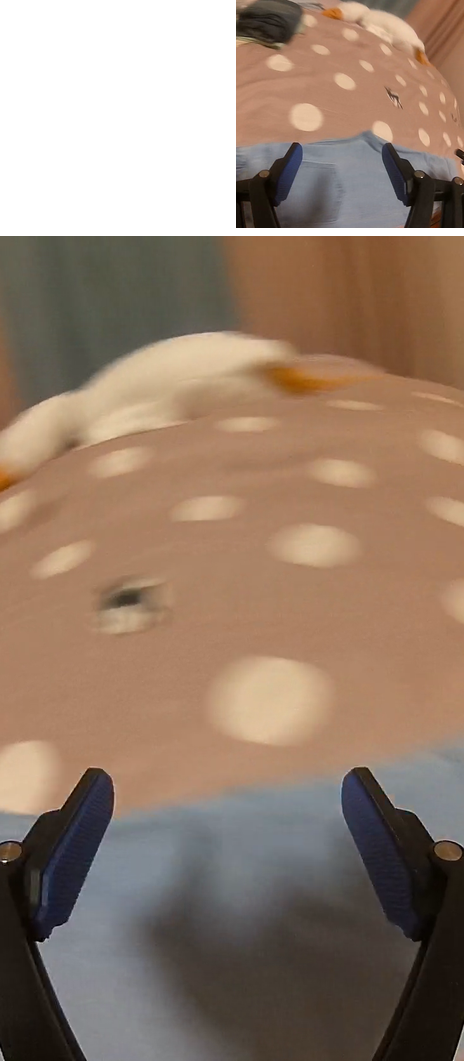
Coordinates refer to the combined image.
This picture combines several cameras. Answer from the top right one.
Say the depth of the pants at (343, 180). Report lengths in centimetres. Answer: Around 22.9 cm.
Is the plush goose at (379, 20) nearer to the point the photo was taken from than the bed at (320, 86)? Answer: No.
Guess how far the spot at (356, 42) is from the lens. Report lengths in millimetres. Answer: Around 589 mm.
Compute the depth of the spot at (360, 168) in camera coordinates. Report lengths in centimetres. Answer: Around 26.8 cm.
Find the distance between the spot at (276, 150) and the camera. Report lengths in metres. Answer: Around 0.173 m.
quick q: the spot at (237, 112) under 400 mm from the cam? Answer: Yes.
